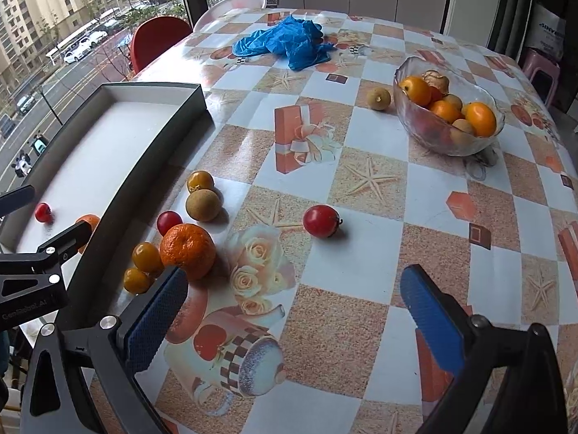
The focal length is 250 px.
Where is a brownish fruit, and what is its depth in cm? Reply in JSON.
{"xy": [201, 205], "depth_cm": 17.8}
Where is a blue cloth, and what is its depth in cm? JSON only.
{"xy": [296, 39], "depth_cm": 31.5}
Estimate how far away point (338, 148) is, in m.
0.23
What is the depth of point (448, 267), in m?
0.16
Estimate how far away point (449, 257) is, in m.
0.16
